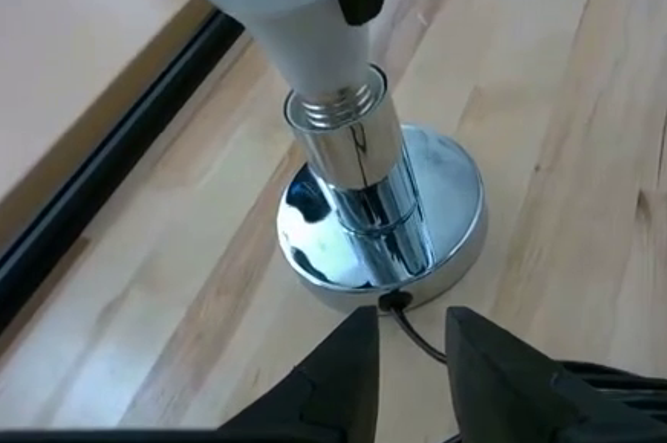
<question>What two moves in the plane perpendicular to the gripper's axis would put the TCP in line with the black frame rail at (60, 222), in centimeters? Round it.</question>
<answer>left by 19 cm, then down by 3 cm</answer>
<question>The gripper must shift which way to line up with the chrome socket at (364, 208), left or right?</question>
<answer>left</answer>
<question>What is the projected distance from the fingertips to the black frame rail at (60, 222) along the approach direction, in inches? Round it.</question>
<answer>7 in</answer>
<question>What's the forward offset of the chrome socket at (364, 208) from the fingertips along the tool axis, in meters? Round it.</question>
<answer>0.10 m</answer>
